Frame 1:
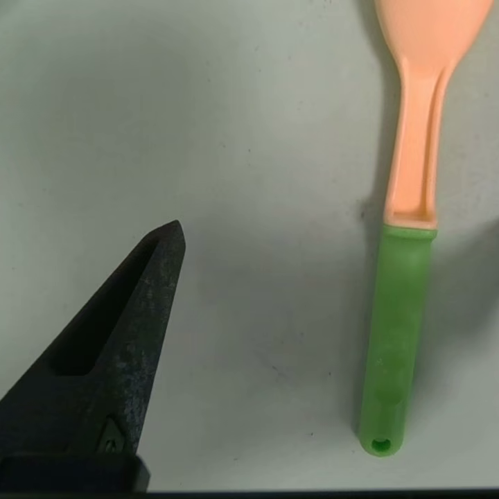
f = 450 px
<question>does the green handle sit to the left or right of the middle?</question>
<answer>right</answer>
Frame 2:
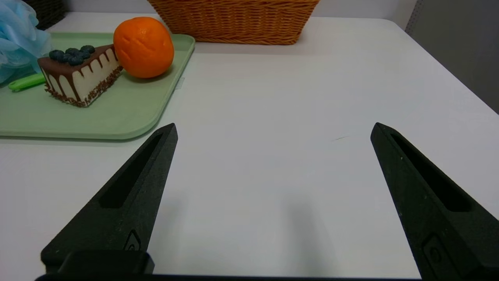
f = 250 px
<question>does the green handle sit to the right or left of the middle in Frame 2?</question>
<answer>left</answer>
